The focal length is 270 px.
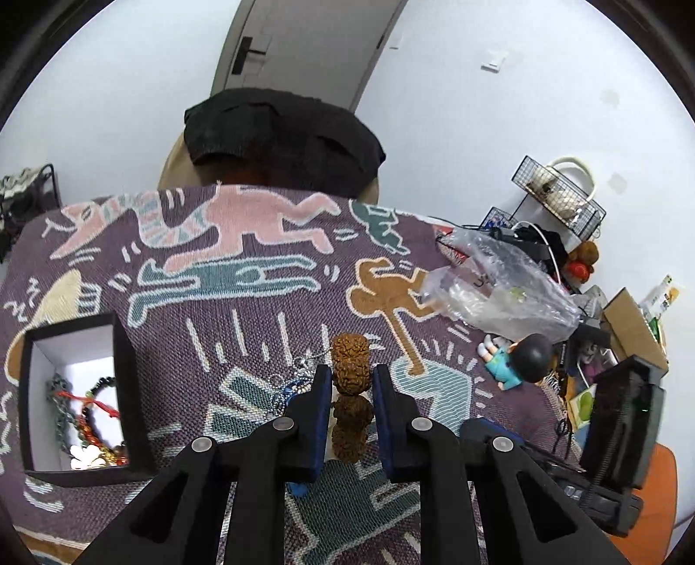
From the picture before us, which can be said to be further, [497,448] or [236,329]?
[236,329]

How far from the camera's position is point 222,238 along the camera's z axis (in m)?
0.32

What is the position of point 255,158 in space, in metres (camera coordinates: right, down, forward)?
(-0.193, -0.264, 0.503)

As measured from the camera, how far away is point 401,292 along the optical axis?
14.48 inches

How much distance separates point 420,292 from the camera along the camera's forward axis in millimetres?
380

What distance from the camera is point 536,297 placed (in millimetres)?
359

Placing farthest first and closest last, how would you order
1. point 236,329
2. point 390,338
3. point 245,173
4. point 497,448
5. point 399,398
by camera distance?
point 245,173
point 390,338
point 236,329
point 399,398
point 497,448

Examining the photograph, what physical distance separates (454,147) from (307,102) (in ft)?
2.14

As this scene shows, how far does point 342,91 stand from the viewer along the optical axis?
134.4cm

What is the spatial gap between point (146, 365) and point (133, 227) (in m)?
0.21

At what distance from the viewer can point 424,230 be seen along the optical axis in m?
0.52

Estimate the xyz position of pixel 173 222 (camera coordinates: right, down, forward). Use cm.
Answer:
(-23.9, -8.7, 30.9)

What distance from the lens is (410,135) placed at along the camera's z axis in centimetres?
111.5

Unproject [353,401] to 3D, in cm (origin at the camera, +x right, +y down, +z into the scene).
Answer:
(0.3, 6.1, 12.9)

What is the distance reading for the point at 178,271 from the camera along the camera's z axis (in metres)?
0.26

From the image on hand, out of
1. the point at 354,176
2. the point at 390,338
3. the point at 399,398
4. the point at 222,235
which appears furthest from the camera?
the point at 354,176

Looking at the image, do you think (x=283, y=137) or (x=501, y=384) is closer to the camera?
(x=501, y=384)

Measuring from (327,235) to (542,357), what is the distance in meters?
0.35

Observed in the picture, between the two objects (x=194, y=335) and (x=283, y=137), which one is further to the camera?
(x=283, y=137)

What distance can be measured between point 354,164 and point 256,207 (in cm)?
29.1

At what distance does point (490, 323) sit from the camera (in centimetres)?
31.4

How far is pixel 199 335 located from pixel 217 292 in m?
0.06

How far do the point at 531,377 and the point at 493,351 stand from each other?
74 mm
